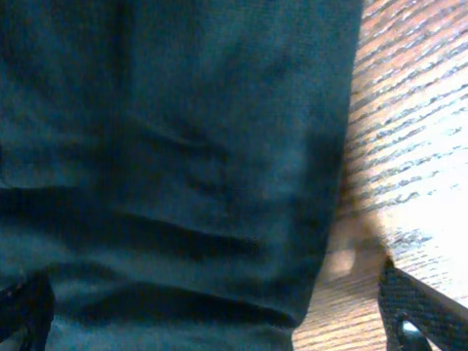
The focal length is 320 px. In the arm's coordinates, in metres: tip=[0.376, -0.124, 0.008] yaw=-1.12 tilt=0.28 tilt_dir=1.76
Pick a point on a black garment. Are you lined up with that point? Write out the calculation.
Black garment: pixel (120, 128)
Spot straight below the gripper: (205, 282)
Error right in the image ≈ -0.027 m
Error up in the image ≈ 0.046 m
Image right, in the arm's axes = (cos(yaw), sin(yaw)) = (cos(-1.12), sin(-1.12)) = (0.436, -0.900)
Image up, in the arm's axes = (-sin(yaw), cos(yaw)) = (0.900, 0.436)
Move = error right × image right + error up × image up = -0.027 × (0.436, -0.900) + 0.046 × (0.900, 0.436) = (0.030, 0.044) m
New position = tip + move = (0.376, -0.124) + (0.030, 0.044) = (0.406, -0.080) m
Distance to move = √(0.030² + 0.044²) = 0.053 m
Lined up (within 0.02 m)? 0.053 ≥ 0.02, so no
